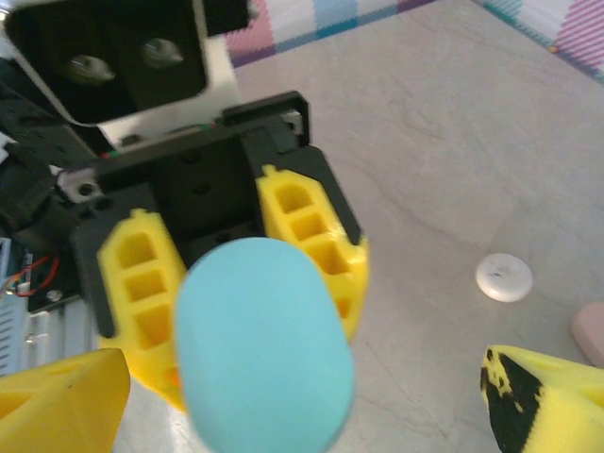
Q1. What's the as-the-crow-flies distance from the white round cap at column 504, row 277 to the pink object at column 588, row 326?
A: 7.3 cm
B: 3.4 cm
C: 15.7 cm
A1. A

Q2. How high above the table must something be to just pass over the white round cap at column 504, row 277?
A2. 2.1 cm

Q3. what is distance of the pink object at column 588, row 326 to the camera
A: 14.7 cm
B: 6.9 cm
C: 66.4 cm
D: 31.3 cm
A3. D

